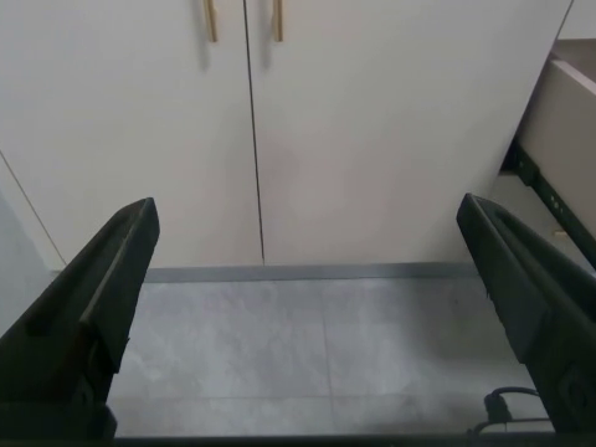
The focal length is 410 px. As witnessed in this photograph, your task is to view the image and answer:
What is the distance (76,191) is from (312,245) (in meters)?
0.450

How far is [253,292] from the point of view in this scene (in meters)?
0.941

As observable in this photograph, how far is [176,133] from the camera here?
2.054 ft

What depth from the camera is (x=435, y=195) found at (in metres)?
0.750

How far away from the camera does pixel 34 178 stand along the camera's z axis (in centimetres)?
65.8

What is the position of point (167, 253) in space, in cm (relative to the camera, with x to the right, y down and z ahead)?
(-26.6, 6.2, 80.9)

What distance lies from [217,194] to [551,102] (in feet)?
1.775

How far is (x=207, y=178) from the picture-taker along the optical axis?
0.690 m

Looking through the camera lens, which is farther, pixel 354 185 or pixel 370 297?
pixel 370 297

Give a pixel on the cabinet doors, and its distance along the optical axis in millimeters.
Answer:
(260, 109), 609 millimeters

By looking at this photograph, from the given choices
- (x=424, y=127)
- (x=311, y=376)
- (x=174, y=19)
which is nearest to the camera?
(x=174, y=19)

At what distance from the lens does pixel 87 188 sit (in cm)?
68.2

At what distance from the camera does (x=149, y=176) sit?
2.222ft

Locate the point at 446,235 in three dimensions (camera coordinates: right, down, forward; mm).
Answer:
(301, 24, 827)

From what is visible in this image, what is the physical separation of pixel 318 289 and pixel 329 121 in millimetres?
449

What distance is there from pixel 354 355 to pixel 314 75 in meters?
0.558

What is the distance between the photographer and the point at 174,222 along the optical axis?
754mm

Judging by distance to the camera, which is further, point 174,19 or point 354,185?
point 354,185
